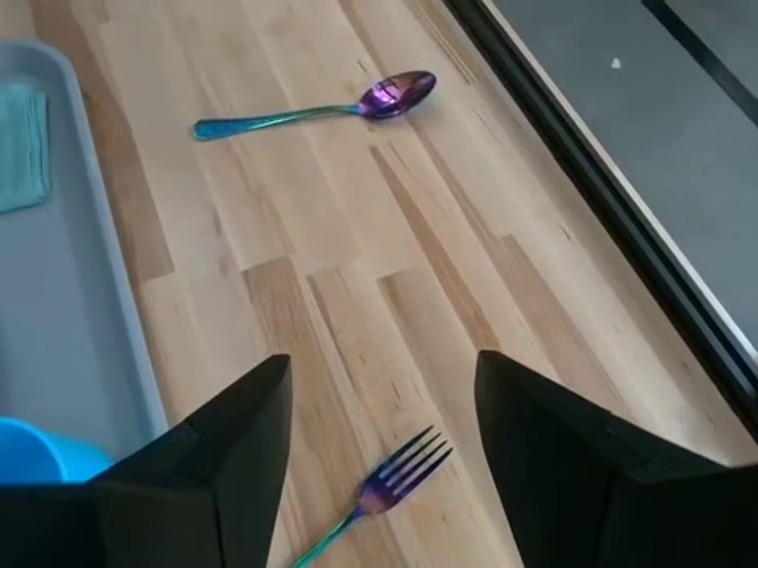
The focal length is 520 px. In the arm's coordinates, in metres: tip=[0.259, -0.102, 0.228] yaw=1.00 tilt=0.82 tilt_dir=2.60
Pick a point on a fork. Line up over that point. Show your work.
Fork: pixel (389, 472)
Where the gripper would land: (360, 482)
Error right in the picture ≈ 0.019 m
Error up in the picture ≈ 0.005 m
Picture right, in the arm's axes = (cos(yaw), sin(yaw)) = (cos(1.00), sin(1.00)) = (0.540, 0.841)
Picture up, in the arm's axes = (-sin(yaw), cos(yaw)) = (-0.841, 0.540)
Move = error right × picture right + error up × picture up = 0.019 × (0.540, 0.841) + 0.005 × (-0.841, 0.540) = (0.006, 0.019) m
New position = tip + move = (0.259, -0.102) + (0.006, 0.019) = (0.265, -0.083) m
Distance to move = √(0.006² + 0.019²) = 0.01992 m
Lined up to begin with (within 0.02 m)? 0.01992 < 0.02, so yes
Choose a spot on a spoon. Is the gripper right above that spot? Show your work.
Spoon: pixel (324, 109)
Where the gripper would land: (360, 482)
Error right in the picture ≈ -0.025 m
Error up in the picture ≈ 0.298 m
Picture right, in the arm's axes = (cos(yaw), sin(yaw)) = (cos(1.00), sin(1.00)) = (0.540, 0.841)
Picture up, in the arm's axes = (-sin(yaw), cos(yaw)) = (-0.841, 0.540)
Move = error right × picture right + error up × picture up = -0.025 × (0.540, 0.841) + 0.298 × (-0.841, 0.540) = (-0.264, 0.140) m
New position = tip + move = (0.259, -0.102) + (-0.264, 0.140) = (-0.005, 0.038) m
Distance to move = √((-0.264)² + 0.140²) = 0.299 m
Lined up (within 0.02 m)? 0.299 ≥ 0.02, so no
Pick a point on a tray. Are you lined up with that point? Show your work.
Tray: pixel (111, 270)
Where the gripper would land: (360, 482)
Error right in the picture ≈ -0.174 m
Error up in the picture ≈ 0.137 m
Picture right, in the arm's axes = (cos(yaw), sin(yaw)) = (cos(1.00), sin(1.00)) = (0.540, 0.841)
Picture up, in the arm's axes = (-sin(yaw), cos(yaw)) = (-0.841, 0.540)
Move = error right × picture right + error up × picture up = -0.174 × (0.540, 0.841) + 0.137 × (-0.841, 0.540) = (-0.209, -0.072) m
New position = tip + move = (0.259, -0.102) + (-0.209, -0.072) = (0.050, -0.174) m
Distance to move = √((-0.209)² + (-0.072)²) = 0.221 m
Lined up (within 0.02 m)? 0.221 ≥ 0.02, so no
